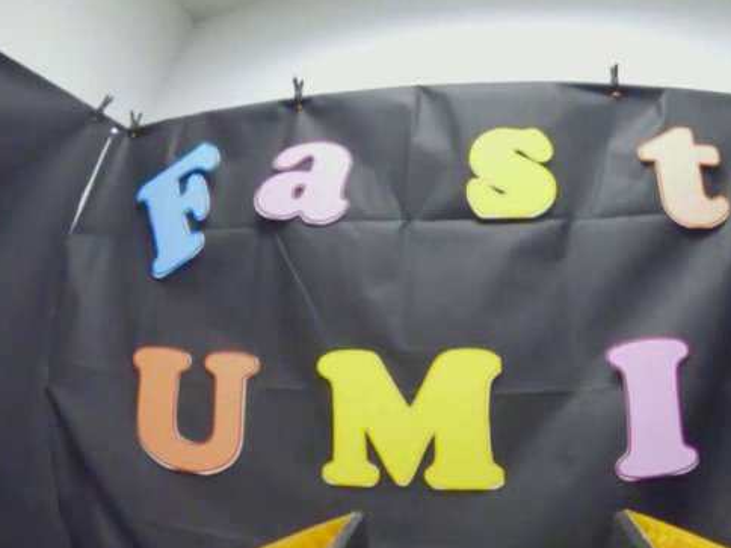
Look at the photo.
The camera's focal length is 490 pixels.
What's the z-distance of point (310, 283) from the camera? (in inches) Answer in a sentence.

It's 39.1 inches away.

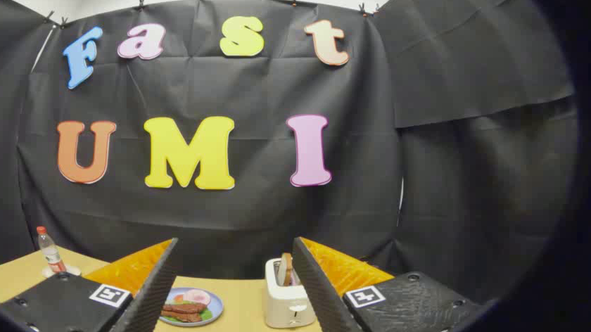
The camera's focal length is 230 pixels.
What's the z-distance of point (399, 5) from the camera? (in inches) Answer in a sentence.

It's 26.2 inches away.

